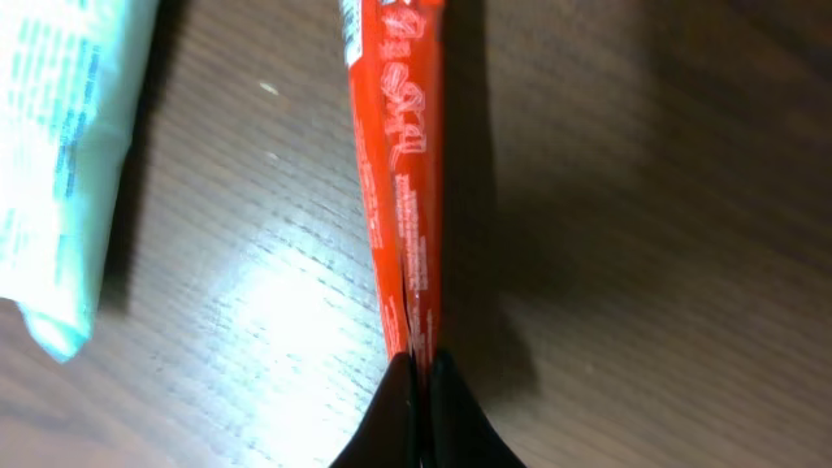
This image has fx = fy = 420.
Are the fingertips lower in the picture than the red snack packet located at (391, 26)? yes
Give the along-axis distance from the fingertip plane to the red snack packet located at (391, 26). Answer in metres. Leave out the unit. 0.033
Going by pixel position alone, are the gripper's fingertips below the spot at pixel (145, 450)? no
